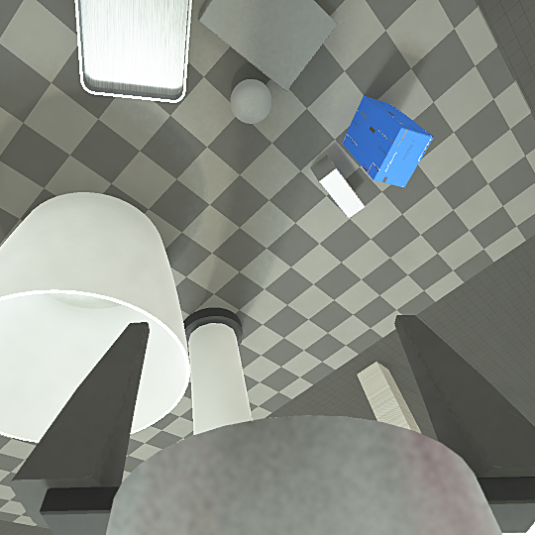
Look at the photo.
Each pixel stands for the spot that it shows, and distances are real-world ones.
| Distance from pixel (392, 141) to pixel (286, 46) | 12.9 centimeters |
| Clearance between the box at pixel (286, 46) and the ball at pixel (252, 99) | 0.7 centimeters |
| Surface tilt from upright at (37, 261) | 4 deg |
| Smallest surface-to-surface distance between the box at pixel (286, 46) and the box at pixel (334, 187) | 9.3 centimeters |
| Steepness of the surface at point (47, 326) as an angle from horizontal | 81 deg |
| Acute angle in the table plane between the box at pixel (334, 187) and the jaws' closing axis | 52 deg |
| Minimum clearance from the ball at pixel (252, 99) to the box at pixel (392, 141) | 9.8 centimeters |
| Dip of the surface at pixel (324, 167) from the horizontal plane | 90 deg |
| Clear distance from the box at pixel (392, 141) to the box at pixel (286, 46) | 7.5 centimeters |
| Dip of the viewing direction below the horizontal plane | 49 deg |
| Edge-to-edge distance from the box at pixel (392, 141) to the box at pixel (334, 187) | 2.0 centimeters |
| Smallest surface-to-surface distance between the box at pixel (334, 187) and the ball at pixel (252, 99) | 9.1 centimeters |
